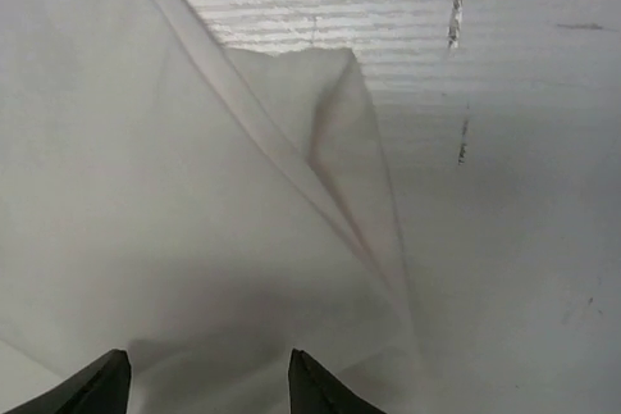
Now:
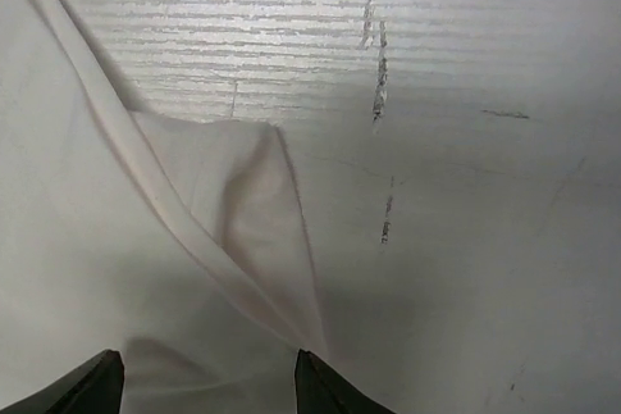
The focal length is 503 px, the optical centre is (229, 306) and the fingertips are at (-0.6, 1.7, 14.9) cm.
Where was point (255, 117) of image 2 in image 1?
[334, 45]
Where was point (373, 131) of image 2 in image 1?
[449, 55]
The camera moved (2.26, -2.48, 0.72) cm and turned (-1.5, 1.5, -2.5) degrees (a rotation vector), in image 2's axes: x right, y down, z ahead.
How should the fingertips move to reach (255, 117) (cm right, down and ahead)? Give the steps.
Match in image 1: (334, 45)
Lens distortion: small
With the camera's turn undone = (334, 45) rotated by (1.5, -1.5, 2.5) degrees = (333, 34)
Disparity in y = 34 - 117 = -83 px
Pixels from centre = 34 - 306 = -272 px
Depth = (focal length · move down - pixels from centre · move ahead) / disparity = (503 · (-2.48) - (-272) · 0.72) / (-83) = (-1247.44 - (-195.84)) / (-83) = -1051.6 / (-83) = 12.7 cm
Right of the camera = (x - centre x) · depth / focal length = (255 - 229) · 12.7 / 503 = 0.7 cm
Down from the camera = (y - centre y) · depth / focal length = (117 - 306) · 12.7 / 503 = -4.8 cm
From the fingertips = (right, down, depth) - fingertips = (0.7, -4.8, 12.7) - (-0.6, 1.7, 14.9) = (1.3, -6.5, -2.2) cm
Would the fingertips close on that exact spot? no
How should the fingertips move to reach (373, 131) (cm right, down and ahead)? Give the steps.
Match in image 1: (449, 55)
Lens distortion: small
With the camera's turn undone = (449, 55) rotated by (1.5, -1.5, 2.5) degrees = (447, 51)
Disparity in y = 51 - 131 = -80 px
Pixels from centre = 51 - 306 = -255 px
Depth = (focal length · move down - pixels from centre · move ahead) / disparity = (503 · (-2.48) - (-255) · 0.72) / (-80) = (-1247.44 - (-183.6)) / (-80) = -1063.84 / (-80) = 13.3 cm
Right of the camera = (x - centre x) · depth / focal length = (373 - 229) · 13.3 / 503 = 3.8 cm
Down from the camera = (y - centre y) · depth / focal length = (131 - 306) · 13.3 / 503 = -4.6 cm
From the fingertips = (right, down, depth) - fingertips = (3.8, -4.6, 13.3) - (-0.6, 1.7, 14.9) = (4.4, -6.3, -1.6) cm
Would the fingertips close on that exact spot? no
